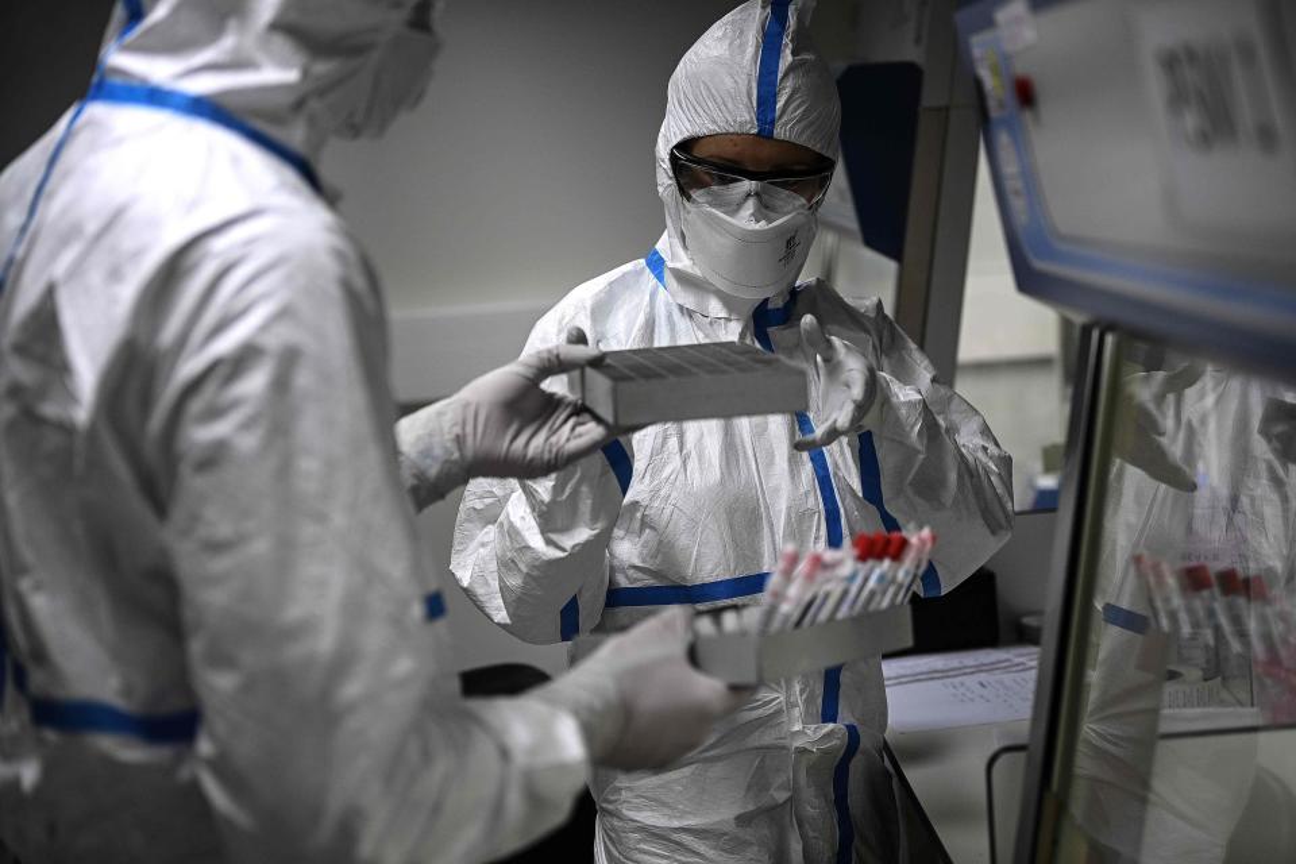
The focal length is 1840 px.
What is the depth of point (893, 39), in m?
2.658
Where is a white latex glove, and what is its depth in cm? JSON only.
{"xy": [501, 425], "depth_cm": 175.1}
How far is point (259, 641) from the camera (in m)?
1.285
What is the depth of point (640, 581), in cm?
197.7
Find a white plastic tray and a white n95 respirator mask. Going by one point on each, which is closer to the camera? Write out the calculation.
White plastic tray: at (803, 647), depth ~ 150.2 cm
White n95 respirator mask: at (748, 236), depth ~ 196.7 cm
Depths: 150.2 < 196.7
Answer: white plastic tray
